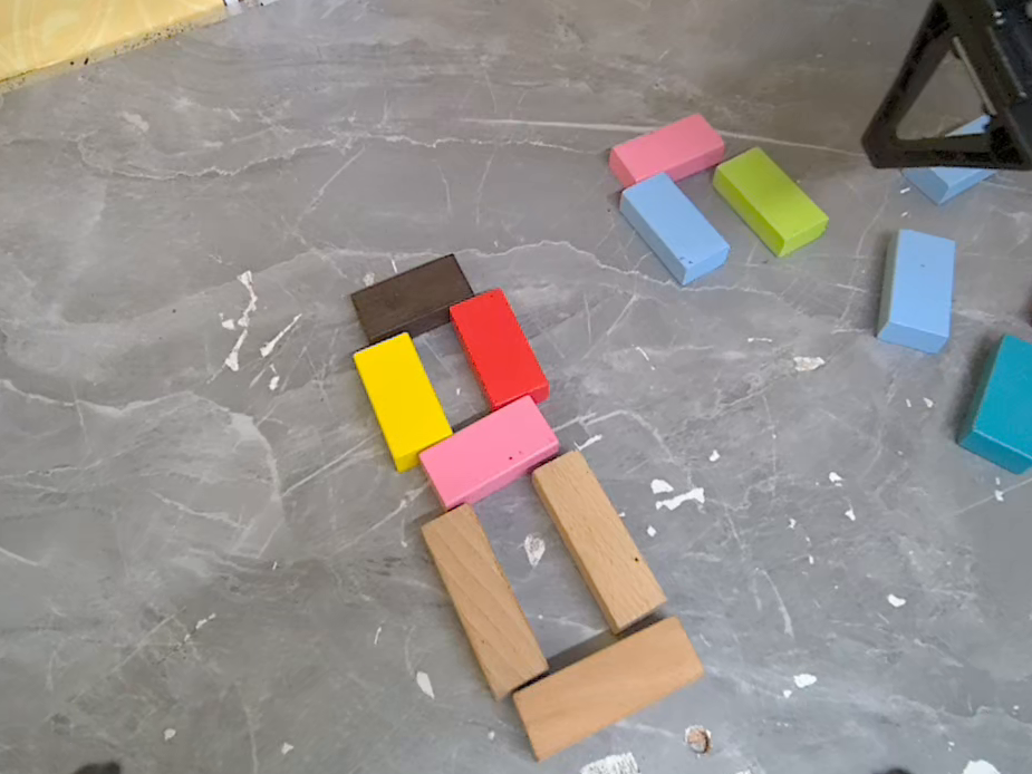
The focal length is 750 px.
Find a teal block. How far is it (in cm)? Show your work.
Position in the image: (1013, 402)
Opposite edges: (993, 463), (1030, 344)
Size in the image = √((1030 − 993)² + (463 − 344)²) = 125 px
Real size ≈ 6.1 cm
Depth = focal length × real size / size in the image = 750 × 6.1 / 125 = 36.6 cm
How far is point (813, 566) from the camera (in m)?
0.328
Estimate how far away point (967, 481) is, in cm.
34.3
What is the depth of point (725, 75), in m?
0.479
